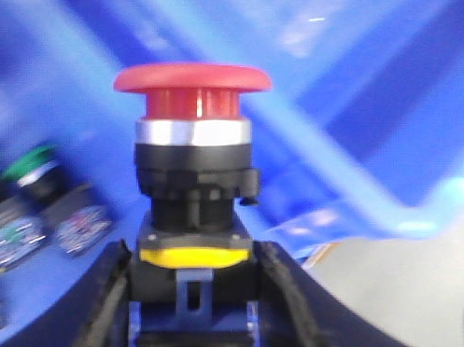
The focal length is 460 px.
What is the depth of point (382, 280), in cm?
125.6
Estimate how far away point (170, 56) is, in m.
0.232
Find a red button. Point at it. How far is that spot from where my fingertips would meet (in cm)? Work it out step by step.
Where the fingertips would meet: at (188, 302), depth: about 11.6 cm
Red button: at (184, 91), depth: about 9.8 cm
Forward = object depth - fingertip depth = 9.8 - 11.6 = -1.8 cm
Right of the fingertips: about -0.1 cm
Down from the fingertips: about -5.0 cm
Distance = sqrt(forward^2 + right^2 + down^2) = sqrt((-1.8)^2 + (-0.1)^2 + (-5.0)^2) = 5.3 cm
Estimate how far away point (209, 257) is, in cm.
9.7
